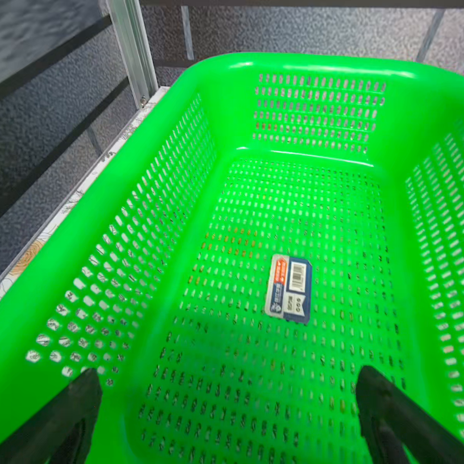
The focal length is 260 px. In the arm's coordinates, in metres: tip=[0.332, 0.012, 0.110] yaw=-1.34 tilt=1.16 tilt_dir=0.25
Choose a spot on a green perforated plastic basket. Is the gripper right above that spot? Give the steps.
Green perforated plastic basket: pixel (324, 65)
Spot straight below the gripper: (231, 414)
Gap right in the image ≈ 0.099 m
Gap up in the image ≈ 0.261 m
Image right, in the arm's axes = (cos(yaw), sin(yaw)) = (cos(-1.34), sin(-1.34)) = (0.229, -0.973)
Image up, in the arm's axes = (-sin(yaw), cos(yaw)) = (0.973, 0.229)
Move = gap right × image right + gap up × image up = 0.099 × (0.229, -0.973) + 0.261 × (0.973, 0.229) = (0.277, -0.037) m
Goal = tip + move = (0.332, 0.012) + (0.277, -0.037) = (0.609, -0.025) m
Length of the move = √(0.277² + (-0.037)²) = 0.279 m
Lined up (within 0.02 m)? 0.279 ≥ 0.02, so no
